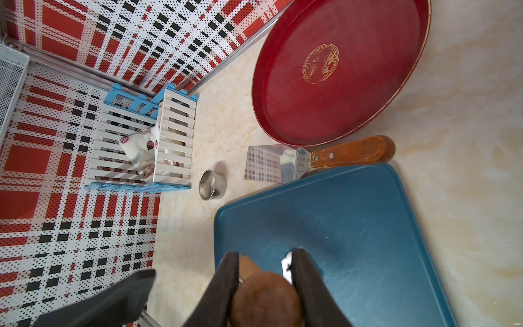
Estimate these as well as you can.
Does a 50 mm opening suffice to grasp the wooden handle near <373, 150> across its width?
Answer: yes
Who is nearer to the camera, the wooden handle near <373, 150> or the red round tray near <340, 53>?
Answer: Going with the wooden handle.
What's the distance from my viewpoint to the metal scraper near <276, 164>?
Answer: The metal scraper near <276, 164> sits about 363 mm away.
